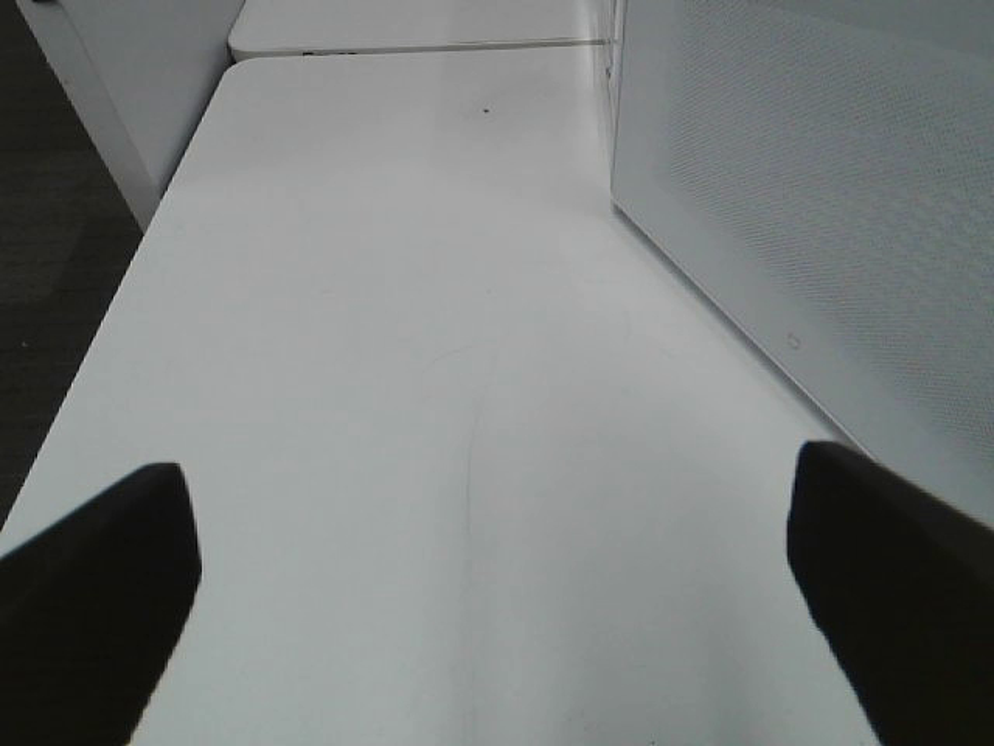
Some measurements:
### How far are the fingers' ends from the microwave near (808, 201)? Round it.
0.30 m

